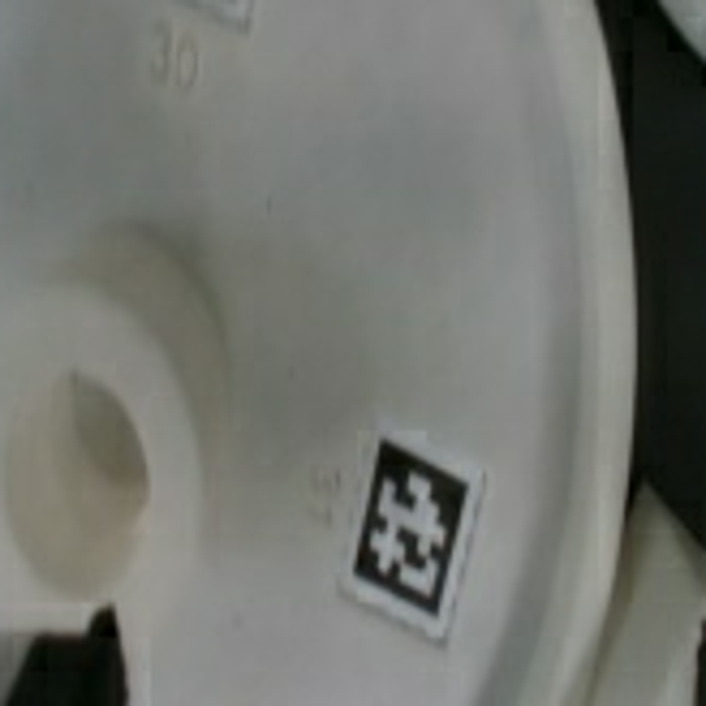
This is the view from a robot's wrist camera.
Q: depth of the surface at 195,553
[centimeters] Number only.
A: 14.5
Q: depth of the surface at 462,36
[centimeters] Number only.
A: 12.8
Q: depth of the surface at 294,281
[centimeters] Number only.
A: 13.7
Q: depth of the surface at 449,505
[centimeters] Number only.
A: 14.6
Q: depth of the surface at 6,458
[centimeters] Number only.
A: 14.3
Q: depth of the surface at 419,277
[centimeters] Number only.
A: 13.7
